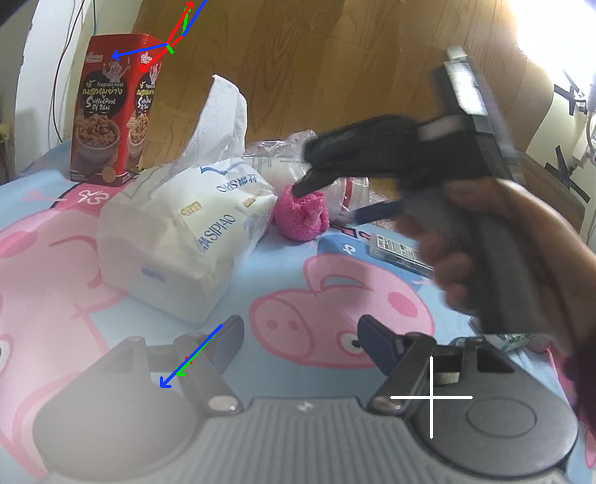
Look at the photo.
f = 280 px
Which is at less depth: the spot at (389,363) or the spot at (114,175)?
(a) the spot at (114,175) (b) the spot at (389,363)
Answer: b
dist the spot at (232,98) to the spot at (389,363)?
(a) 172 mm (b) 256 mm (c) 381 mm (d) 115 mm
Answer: a
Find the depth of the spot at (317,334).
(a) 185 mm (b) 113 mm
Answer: a
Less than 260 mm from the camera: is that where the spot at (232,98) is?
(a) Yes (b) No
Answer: a
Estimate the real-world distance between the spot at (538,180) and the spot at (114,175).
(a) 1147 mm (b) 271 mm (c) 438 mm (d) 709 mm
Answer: d
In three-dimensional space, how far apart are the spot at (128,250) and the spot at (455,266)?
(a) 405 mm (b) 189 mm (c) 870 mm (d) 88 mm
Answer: b
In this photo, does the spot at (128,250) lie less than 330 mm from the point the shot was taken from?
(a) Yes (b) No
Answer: a
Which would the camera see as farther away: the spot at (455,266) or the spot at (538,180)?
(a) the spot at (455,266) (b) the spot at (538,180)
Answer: b
